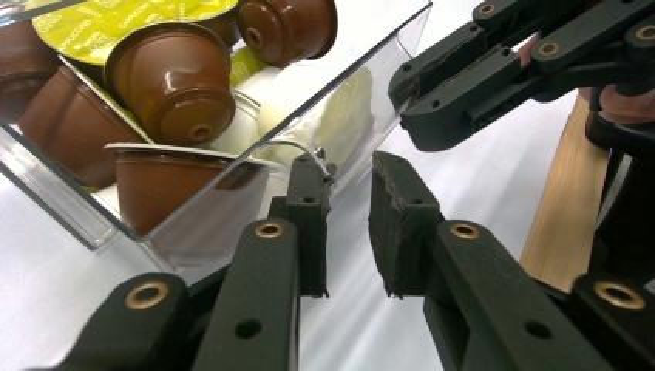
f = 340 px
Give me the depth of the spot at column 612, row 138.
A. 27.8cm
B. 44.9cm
A
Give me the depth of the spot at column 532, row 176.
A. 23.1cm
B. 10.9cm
A
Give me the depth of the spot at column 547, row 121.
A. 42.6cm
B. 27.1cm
B
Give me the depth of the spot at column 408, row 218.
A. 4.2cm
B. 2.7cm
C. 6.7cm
C
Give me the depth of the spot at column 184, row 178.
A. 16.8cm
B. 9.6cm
B
